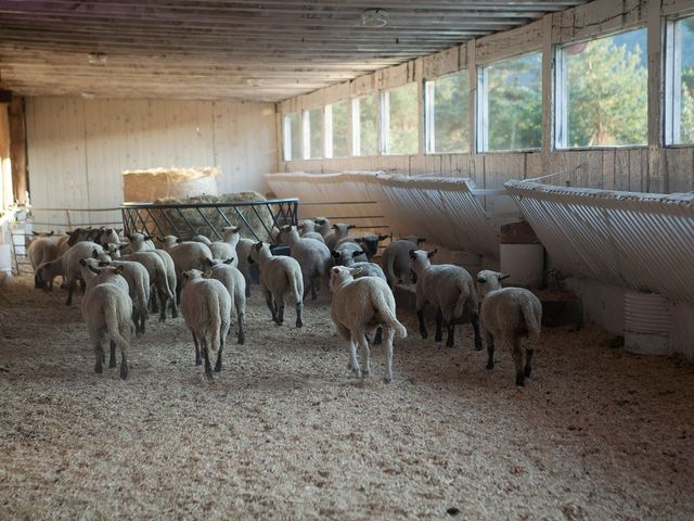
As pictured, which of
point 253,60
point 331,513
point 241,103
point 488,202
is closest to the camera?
point 331,513

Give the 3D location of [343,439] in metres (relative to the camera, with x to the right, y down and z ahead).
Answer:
(-0.02, 1.06, 5.04)

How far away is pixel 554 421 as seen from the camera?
5.27 metres

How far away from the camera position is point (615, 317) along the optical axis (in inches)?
300

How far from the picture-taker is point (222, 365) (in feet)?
22.9

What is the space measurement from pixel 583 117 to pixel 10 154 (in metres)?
13.2

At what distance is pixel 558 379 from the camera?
6.26 metres

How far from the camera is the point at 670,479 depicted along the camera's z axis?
429cm

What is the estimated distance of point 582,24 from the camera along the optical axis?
805cm

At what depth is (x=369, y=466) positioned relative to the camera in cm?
455

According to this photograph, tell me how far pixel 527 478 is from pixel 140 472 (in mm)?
2031

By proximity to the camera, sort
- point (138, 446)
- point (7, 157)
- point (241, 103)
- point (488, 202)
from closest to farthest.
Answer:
point (138, 446) < point (488, 202) < point (7, 157) < point (241, 103)

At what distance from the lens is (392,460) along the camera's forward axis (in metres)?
4.63

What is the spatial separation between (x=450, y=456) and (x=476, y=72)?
270 inches

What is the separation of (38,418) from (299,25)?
5337 mm

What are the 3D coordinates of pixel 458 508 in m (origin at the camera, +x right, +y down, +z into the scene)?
(0.52, 1.16, 3.98)

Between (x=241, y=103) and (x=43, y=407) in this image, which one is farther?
(x=241, y=103)

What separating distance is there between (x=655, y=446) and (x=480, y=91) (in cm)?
662

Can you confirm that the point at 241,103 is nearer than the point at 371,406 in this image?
No

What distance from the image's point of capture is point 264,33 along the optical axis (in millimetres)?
9688

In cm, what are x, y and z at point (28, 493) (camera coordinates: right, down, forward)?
(-160, 117, 426)

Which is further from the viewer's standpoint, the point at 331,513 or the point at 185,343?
the point at 185,343

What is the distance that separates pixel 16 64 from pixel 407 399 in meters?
9.35
